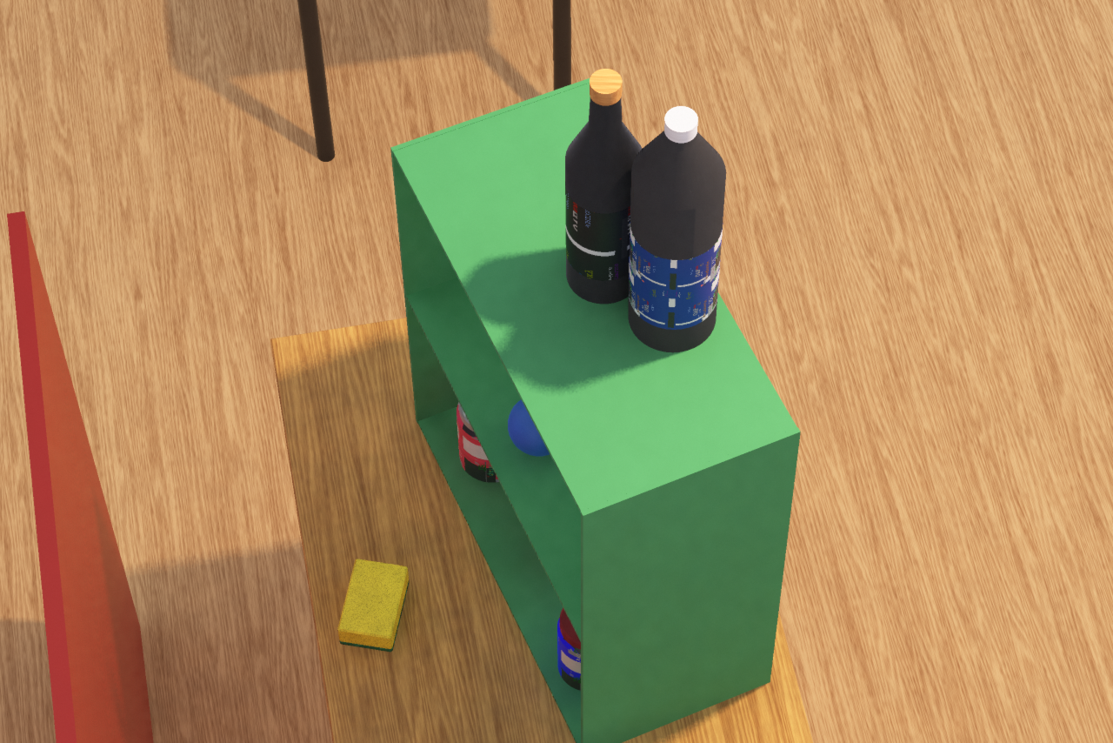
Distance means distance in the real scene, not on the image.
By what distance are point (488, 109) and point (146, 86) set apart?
0.556 m

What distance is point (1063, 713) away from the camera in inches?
150.91

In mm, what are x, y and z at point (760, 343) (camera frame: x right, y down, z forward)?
(309, -43, 4183)

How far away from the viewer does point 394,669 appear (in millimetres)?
3128

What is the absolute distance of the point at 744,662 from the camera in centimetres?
304.4

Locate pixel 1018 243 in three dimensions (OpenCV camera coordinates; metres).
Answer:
(0.717, -0.199, 4.283)

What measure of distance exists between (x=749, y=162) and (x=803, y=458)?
0.555 meters

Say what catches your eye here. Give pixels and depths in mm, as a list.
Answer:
- sponge [373, 605]: 3134 mm

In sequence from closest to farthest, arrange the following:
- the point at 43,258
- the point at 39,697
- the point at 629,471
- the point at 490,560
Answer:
the point at 629,471, the point at 490,560, the point at 39,697, the point at 43,258

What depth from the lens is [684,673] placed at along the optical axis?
300.2 centimetres

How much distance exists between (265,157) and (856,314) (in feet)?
3.180

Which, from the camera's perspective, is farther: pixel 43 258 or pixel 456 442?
pixel 43 258

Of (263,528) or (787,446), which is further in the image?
(263,528)

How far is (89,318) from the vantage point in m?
4.218

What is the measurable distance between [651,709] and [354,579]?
37.9 centimetres

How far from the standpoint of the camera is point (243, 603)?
3940 mm

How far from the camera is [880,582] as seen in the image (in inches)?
155.56

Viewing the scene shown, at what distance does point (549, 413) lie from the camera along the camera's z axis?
2.693 meters
